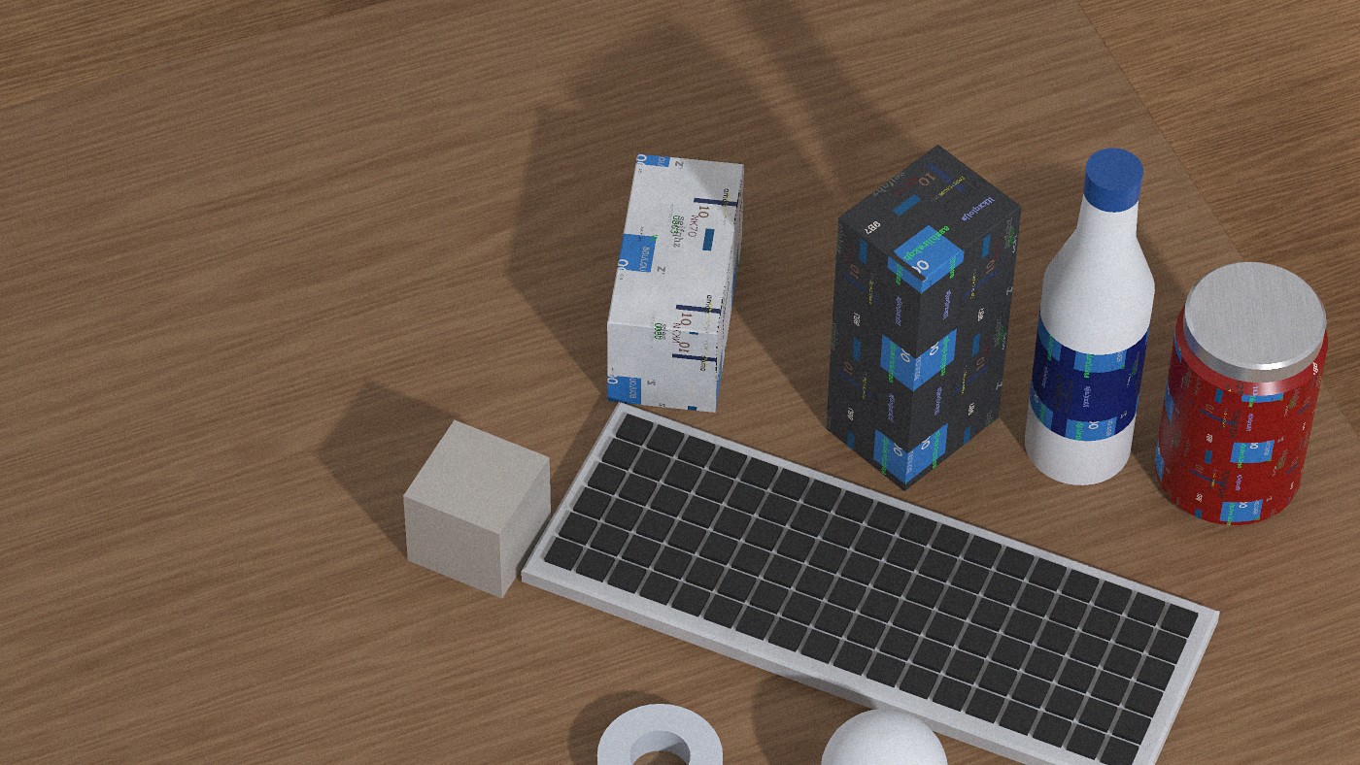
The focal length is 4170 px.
Input: how far away is the box at (675, 282) from the camera in this shot
I need it in cm. No need to be exact. Just the number.
Output: 233
Input: how far away is the keyboard at (870, 597) from the camera in this shot
I need it in cm. No need to be exact. Just the number.
Output: 226
Input: how far away is the surface at (527, 496) from the camera in this shot
I need it in cm. No need to be exact. Just the number.
Output: 226
Input: how far away is the jar at (1241, 393) from the camera in this shot
I need it in cm. No need to be exact. Just the number.
Output: 222
Input: how far away is the block at (477, 509) from the camera in this shot
I need it in cm. No need to be exact. Just the number.
Output: 224
Input: how far away is the surface at (200, 515) from the camera in this shot
I need it in cm. No need to be exact. Just the number.
Output: 231
Input: distance from camera to the surface at (1039, 696)? I need it in cm. No need to be exact. Just the number.
Output: 222
